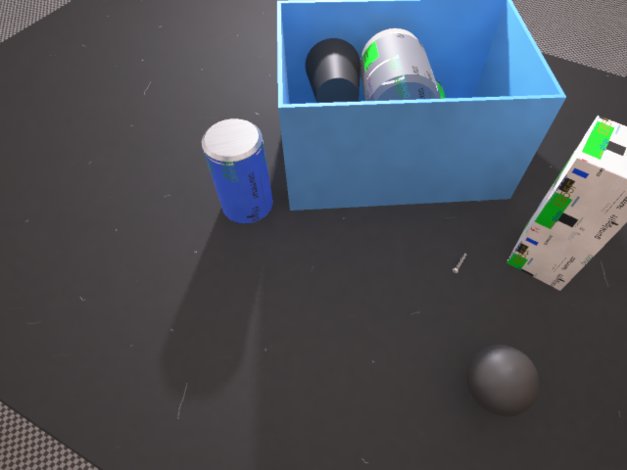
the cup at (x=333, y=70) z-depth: 535mm.
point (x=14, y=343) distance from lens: 492mm.
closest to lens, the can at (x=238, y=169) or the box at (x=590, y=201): The box.
